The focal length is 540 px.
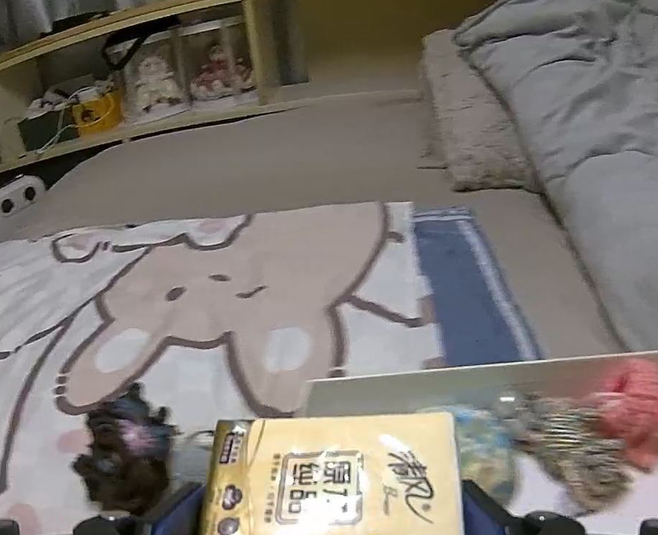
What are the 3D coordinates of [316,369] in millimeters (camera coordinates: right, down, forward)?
(-10, 82, 432)

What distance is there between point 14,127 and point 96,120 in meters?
0.254

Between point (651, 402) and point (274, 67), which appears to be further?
point (274, 67)

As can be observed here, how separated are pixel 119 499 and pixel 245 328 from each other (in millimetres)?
216

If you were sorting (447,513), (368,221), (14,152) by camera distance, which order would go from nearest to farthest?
(447,513), (368,221), (14,152)

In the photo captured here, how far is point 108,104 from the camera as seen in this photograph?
123.5cm

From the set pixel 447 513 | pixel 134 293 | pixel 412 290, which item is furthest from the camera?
pixel 134 293

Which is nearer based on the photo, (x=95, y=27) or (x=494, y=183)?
(x=494, y=183)

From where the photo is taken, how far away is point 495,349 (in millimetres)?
426

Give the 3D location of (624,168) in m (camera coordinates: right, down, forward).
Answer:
(0.321, -0.121, 0.522)

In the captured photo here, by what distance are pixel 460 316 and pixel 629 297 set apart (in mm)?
159

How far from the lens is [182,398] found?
0.420 meters

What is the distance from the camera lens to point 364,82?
1.271m

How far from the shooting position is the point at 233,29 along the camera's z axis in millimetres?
1122

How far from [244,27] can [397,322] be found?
91.9cm

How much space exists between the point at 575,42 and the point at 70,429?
2.595ft

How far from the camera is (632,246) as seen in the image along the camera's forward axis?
44.8cm

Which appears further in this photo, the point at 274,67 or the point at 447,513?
the point at 274,67

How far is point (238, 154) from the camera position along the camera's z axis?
96.6 cm

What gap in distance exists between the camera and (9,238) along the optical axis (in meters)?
0.823

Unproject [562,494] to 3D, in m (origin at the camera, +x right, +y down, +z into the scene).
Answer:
(0.146, 0.136, 0.288)

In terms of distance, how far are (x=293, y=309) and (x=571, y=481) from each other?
0.996 feet

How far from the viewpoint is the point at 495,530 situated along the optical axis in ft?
0.307
